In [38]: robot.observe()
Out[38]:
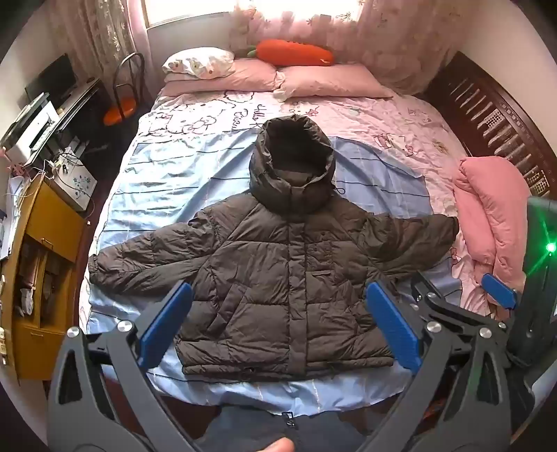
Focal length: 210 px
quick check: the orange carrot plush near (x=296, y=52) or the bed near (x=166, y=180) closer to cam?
the bed
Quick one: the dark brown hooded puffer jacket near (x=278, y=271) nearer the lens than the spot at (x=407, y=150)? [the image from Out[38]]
yes
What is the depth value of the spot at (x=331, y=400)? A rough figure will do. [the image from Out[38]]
40 cm
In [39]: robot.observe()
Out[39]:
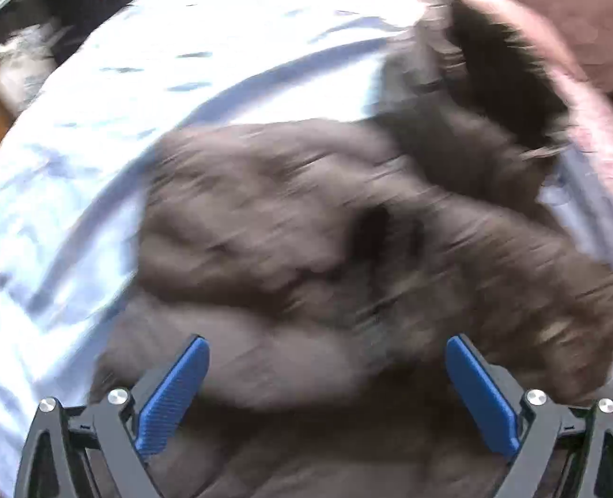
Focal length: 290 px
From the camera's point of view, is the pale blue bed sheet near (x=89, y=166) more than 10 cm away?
yes
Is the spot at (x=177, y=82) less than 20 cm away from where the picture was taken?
no
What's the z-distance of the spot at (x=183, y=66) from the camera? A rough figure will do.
34 cm
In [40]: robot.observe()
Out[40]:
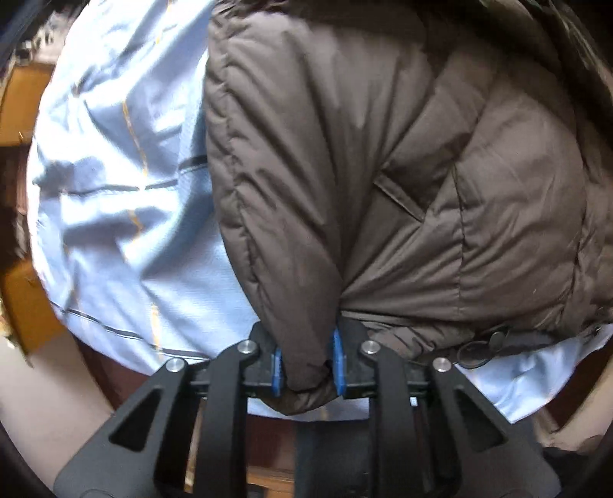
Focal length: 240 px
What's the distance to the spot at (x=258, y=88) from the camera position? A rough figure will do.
7 cm
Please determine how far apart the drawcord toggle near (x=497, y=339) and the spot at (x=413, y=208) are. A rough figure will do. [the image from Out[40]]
11 cm
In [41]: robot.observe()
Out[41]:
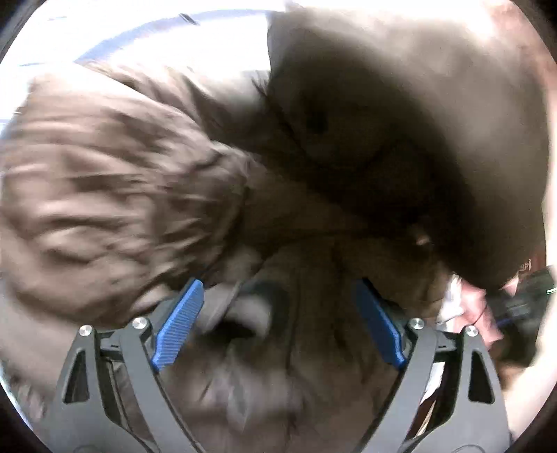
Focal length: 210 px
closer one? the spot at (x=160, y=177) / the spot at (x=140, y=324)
the spot at (x=140, y=324)
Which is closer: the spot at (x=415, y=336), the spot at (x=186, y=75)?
the spot at (x=415, y=336)
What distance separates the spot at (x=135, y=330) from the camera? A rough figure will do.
6 cm
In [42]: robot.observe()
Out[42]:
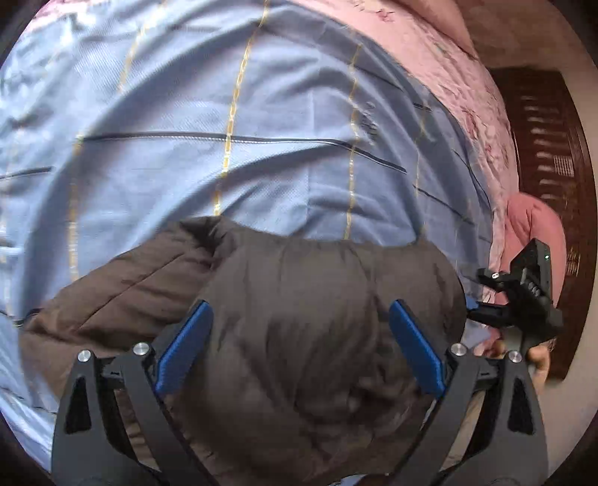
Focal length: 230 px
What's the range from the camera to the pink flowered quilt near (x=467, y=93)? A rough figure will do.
45 cm
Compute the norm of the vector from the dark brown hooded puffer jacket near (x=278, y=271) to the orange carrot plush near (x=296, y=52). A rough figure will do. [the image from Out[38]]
126 cm
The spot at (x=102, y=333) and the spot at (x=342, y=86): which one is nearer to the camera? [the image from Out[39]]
the spot at (x=102, y=333)
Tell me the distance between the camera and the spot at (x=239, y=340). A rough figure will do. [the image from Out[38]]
47 cm
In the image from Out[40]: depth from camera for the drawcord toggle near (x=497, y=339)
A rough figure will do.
11 cm
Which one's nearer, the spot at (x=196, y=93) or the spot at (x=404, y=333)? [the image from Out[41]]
the spot at (x=404, y=333)
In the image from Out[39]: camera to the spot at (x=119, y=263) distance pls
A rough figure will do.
25 cm
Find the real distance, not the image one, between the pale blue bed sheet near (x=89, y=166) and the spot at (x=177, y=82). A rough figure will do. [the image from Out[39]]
16 cm
